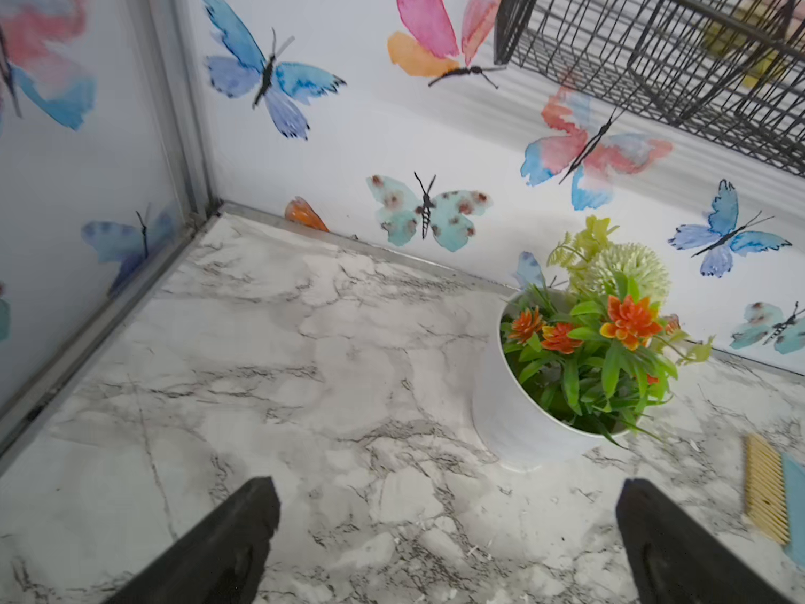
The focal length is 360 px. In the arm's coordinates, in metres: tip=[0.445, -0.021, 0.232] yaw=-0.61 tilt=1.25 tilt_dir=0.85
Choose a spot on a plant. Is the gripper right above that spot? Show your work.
Plant: pixel (515, 424)
Spot straight below the gripper: (345, 593)
Offset right in the image ≈ 0.099 m
Offset up in the image ≈ 0.087 m
Image right, in the arm's axes = (cos(yaw), sin(yaw)) = (cos(-0.61), sin(-0.61)) = (0.820, -0.573)
Image up, in the arm's axes = (-sin(yaw), cos(yaw)) = (0.573, 0.820)
Move = offset right * image right + offset up * image up = 0.099 * (0.820, -0.573) + 0.087 * (0.573, 0.820) = (0.131, 0.015) m
Target = tip + move = (0.445, -0.021) + (0.131, 0.015) = (0.576, -0.006) m
Length of the move = sqrt(0.131^2 + 0.015^2) = 0.132 m
Lined up (within 0.02 m)? 0.132 >= 0.02, so no
